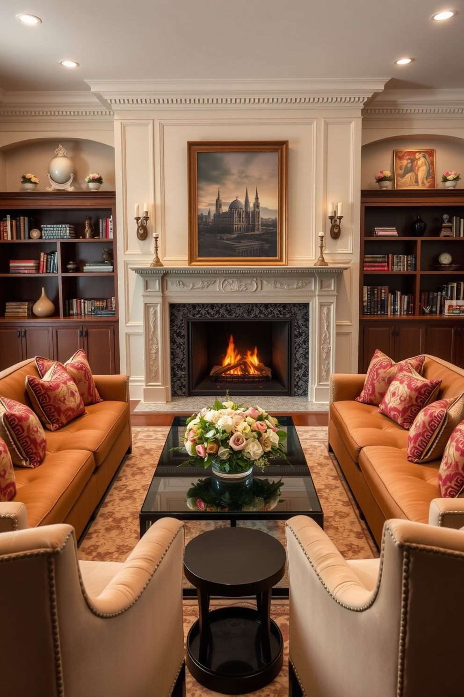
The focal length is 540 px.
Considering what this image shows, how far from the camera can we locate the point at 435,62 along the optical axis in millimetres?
4598

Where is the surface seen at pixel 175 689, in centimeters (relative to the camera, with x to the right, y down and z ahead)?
(-17, 105, 166)

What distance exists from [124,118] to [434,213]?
135 inches

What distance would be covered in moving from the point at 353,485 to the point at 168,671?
1.79 metres

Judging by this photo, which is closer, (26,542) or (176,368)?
(26,542)

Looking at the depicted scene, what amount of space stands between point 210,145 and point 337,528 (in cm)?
383

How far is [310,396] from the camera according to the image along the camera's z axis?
17.9 feet

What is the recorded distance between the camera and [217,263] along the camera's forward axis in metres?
5.32

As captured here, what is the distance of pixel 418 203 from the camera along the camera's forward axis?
5.48 meters

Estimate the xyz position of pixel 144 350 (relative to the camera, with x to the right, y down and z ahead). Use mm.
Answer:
(-881, 16, 5410)

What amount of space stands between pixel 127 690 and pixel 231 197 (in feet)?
15.2

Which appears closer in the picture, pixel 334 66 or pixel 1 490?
pixel 1 490

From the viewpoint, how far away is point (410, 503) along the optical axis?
2.16 meters

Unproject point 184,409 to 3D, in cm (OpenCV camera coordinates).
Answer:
(-45, 58, 514)

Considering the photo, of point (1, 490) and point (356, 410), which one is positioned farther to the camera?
point (356, 410)

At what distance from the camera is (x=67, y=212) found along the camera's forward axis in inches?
232

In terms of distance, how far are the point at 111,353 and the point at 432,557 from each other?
4828 millimetres

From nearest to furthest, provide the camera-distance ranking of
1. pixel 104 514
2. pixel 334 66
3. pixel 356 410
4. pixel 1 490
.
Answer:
pixel 1 490, pixel 104 514, pixel 356 410, pixel 334 66

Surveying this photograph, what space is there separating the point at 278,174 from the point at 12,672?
16.0 ft

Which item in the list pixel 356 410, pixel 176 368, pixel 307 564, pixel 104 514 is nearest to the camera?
pixel 307 564

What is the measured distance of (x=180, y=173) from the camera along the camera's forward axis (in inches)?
208

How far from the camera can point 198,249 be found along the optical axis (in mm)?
5324

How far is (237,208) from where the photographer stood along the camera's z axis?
5309 mm
